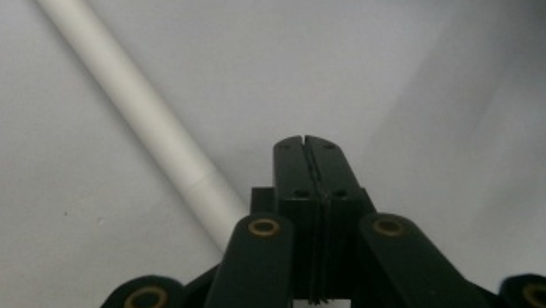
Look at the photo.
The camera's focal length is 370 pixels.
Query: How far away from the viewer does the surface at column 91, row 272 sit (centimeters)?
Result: around 9.8 cm
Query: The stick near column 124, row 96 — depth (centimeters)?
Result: around 11.8 cm
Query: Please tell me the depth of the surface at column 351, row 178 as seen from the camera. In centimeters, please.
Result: around 8.0 cm
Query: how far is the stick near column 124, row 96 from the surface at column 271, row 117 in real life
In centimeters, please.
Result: around 4.8 cm
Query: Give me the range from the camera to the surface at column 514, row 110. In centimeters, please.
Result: around 13.8 cm
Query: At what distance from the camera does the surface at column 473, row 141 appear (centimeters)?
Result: around 13.0 cm
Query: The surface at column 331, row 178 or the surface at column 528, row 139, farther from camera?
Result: the surface at column 528, row 139
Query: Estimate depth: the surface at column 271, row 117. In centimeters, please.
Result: around 12.3 cm
